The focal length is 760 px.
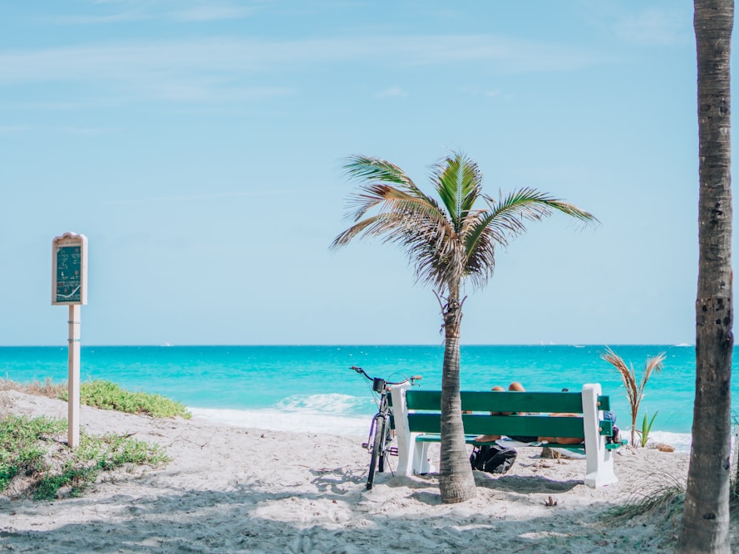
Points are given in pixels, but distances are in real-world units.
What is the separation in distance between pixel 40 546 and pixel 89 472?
2126 mm

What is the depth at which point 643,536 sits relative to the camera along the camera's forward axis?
5.70m

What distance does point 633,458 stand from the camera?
9.05 metres

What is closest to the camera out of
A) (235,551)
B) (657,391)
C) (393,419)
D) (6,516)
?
(235,551)

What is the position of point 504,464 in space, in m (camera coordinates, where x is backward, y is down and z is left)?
(-8.01, 1.99, -1.44)

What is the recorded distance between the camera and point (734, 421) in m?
6.09

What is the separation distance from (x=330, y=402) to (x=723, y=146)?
68.4ft

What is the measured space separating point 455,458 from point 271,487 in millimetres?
2024

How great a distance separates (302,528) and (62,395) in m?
7.66

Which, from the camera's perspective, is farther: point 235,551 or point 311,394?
point 311,394

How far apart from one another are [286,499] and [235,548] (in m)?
1.31

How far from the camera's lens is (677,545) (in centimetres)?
503

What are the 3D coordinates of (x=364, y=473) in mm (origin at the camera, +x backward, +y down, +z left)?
(-8331, 2157, 54)

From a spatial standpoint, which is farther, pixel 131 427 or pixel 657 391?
pixel 657 391

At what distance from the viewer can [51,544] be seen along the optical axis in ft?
19.7

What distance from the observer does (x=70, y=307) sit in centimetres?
924

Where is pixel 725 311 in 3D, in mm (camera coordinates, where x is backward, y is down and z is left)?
(-4820, 219, -2284)

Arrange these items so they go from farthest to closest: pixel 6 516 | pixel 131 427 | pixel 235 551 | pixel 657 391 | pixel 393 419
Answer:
pixel 657 391, pixel 131 427, pixel 393 419, pixel 6 516, pixel 235 551

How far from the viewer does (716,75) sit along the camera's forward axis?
16.2 ft

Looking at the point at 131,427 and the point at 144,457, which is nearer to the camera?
the point at 144,457

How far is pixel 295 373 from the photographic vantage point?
4393 cm

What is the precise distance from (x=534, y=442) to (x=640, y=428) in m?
10.3

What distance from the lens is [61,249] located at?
9.33m
